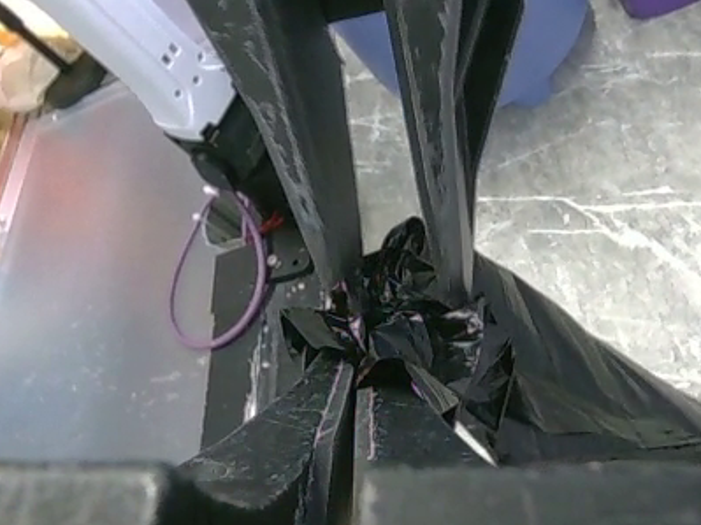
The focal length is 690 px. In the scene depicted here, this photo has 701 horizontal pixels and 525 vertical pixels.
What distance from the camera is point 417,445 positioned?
8.4 cm

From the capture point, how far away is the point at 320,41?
0.497ft

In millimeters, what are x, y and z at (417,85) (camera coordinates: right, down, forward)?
(12, -31, 122)

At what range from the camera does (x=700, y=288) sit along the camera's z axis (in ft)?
1.484

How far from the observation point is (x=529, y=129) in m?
0.582

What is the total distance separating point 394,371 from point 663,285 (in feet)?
1.334

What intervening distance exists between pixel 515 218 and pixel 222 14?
45.5 centimetres

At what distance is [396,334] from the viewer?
14.2cm

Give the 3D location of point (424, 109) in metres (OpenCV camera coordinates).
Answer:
(0.013, -0.027, 0.123)

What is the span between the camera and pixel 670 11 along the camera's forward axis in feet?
1.845

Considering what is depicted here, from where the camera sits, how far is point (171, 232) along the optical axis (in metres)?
0.761

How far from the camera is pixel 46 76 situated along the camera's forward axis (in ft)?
3.354

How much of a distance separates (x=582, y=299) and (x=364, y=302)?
38.4cm

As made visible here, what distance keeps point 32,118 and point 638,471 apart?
1156 millimetres

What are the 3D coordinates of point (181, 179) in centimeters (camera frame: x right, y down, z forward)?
(-19.0, -9.4, 79.4)

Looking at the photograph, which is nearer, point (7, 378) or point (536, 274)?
point (536, 274)

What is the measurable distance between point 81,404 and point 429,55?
2.229 ft

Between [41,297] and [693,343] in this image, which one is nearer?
[693,343]

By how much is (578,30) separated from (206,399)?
1.487 feet

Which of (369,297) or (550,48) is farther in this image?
(550,48)

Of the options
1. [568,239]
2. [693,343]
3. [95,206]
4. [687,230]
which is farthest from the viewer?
[95,206]

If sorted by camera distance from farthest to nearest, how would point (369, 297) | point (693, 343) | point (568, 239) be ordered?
point (568, 239) > point (693, 343) > point (369, 297)

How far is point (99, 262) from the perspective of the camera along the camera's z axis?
0.802 m
